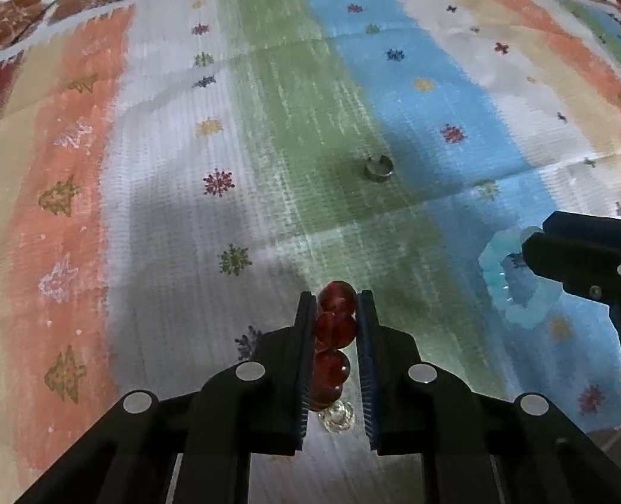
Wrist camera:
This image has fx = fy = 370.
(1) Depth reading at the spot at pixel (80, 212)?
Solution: 0.236 m.
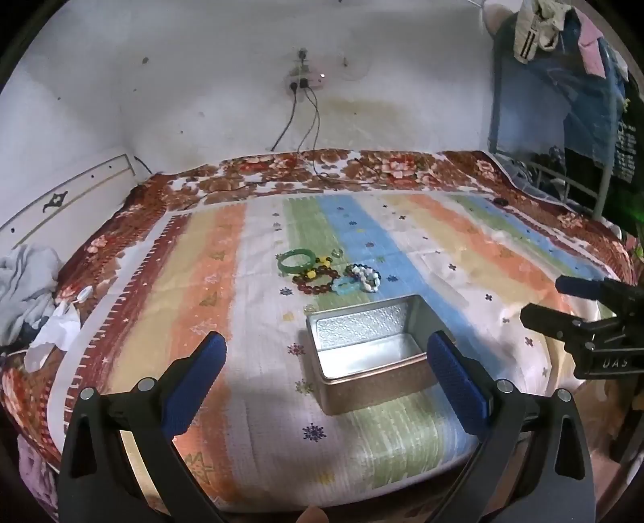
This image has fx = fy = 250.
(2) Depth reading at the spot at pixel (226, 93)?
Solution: 0.907 m.
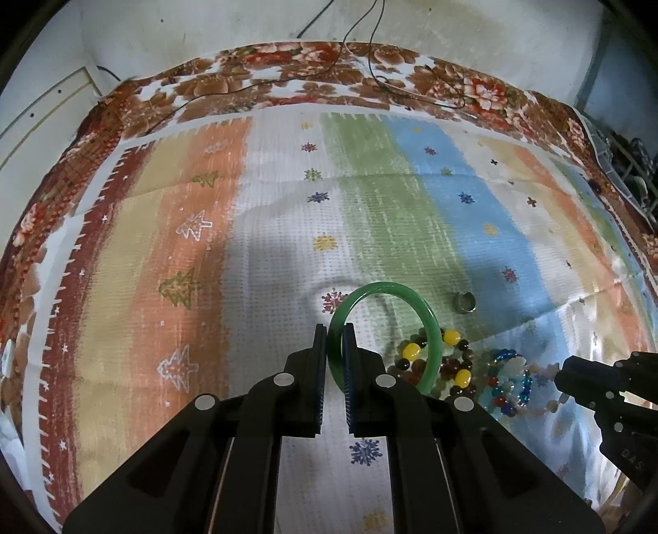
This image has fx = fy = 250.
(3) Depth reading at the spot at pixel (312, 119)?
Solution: 0.363 m.
